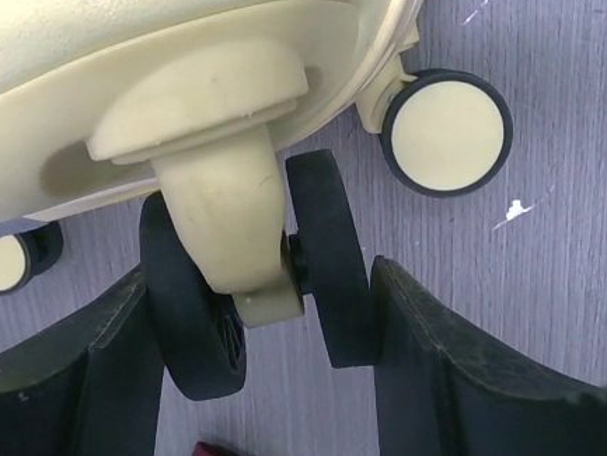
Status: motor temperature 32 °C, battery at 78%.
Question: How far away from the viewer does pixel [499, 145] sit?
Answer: Approx. 22.5 cm

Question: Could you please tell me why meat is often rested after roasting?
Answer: Resting helps the meat keep more of its juices when it is carved.

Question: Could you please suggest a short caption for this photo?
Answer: Gripper at a wheeled object

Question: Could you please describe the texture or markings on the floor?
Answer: The floor has fine streaks like wood grain, with a few whitish marks on it.

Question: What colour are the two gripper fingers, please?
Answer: Black

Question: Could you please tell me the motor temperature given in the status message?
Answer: The motor temperature is 32 °C.

